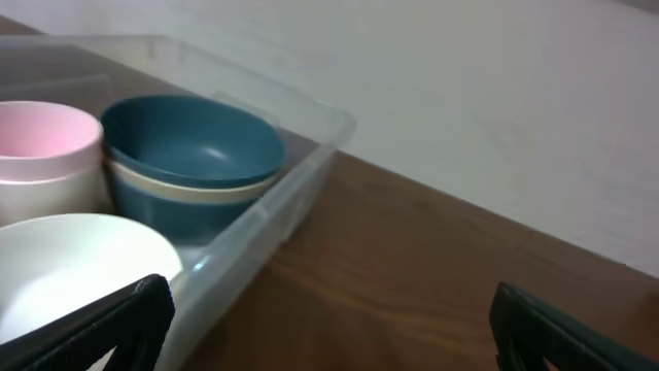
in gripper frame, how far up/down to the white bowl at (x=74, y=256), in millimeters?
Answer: 64 mm down.
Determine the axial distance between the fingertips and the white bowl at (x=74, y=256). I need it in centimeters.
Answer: 10.8 cm.
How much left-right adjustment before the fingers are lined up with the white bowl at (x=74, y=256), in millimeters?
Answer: 169 mm left.
